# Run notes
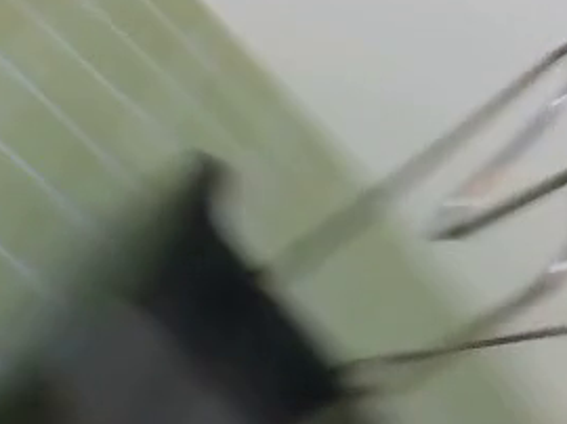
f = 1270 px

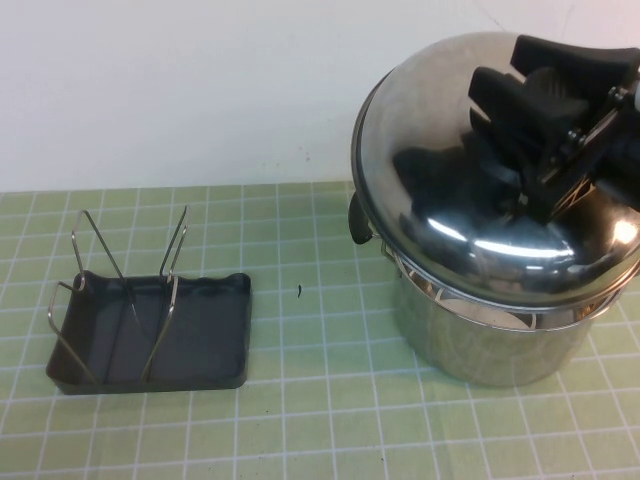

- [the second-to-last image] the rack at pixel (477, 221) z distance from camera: 0.591 metres
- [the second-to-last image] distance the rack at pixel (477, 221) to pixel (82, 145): 0.231 metres
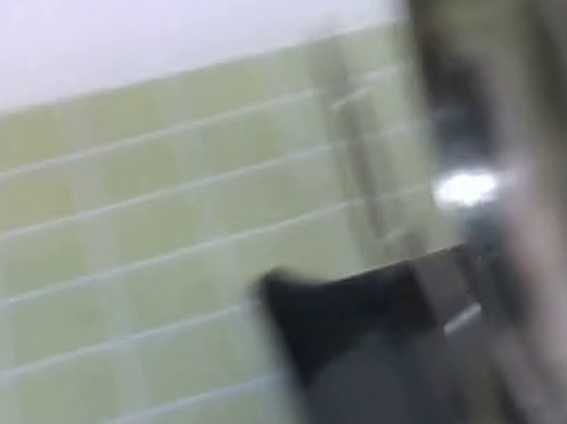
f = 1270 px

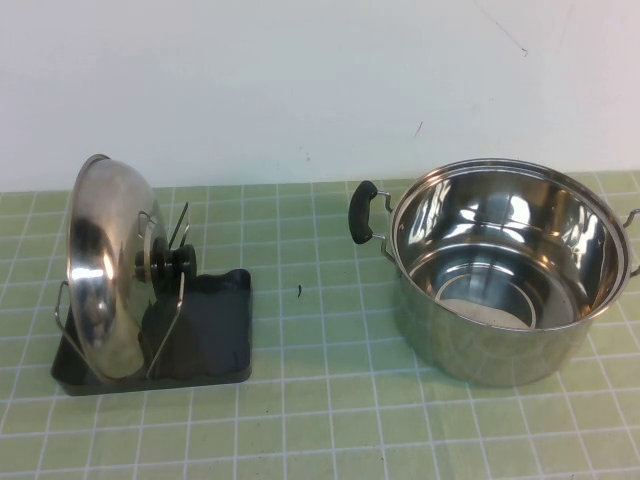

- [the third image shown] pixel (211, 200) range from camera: 0.551 metres
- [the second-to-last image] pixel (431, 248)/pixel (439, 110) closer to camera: pixel (439, 110)
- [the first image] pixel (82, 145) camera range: 0.421 metres
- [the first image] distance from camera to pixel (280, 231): 0.491 metres
